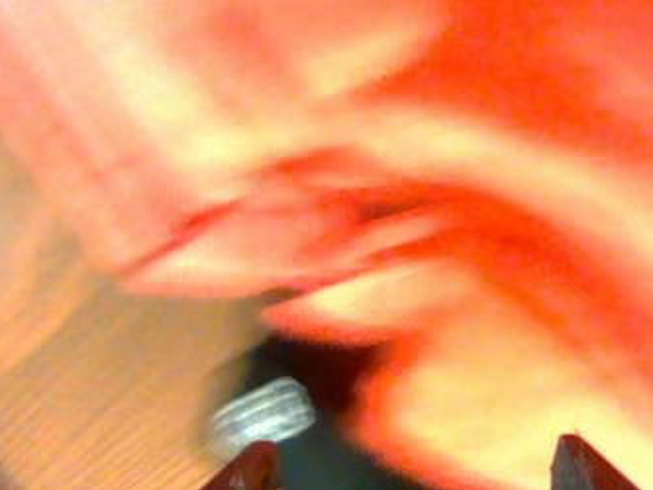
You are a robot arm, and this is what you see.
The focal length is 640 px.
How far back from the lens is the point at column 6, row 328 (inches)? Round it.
11 in
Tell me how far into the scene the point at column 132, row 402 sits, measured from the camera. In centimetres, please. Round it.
26 cm
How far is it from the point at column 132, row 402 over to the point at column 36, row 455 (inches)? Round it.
3 in
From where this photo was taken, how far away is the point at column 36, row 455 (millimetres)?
296 mm
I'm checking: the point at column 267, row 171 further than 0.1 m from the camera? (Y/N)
Y
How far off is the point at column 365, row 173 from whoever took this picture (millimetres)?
177 mm
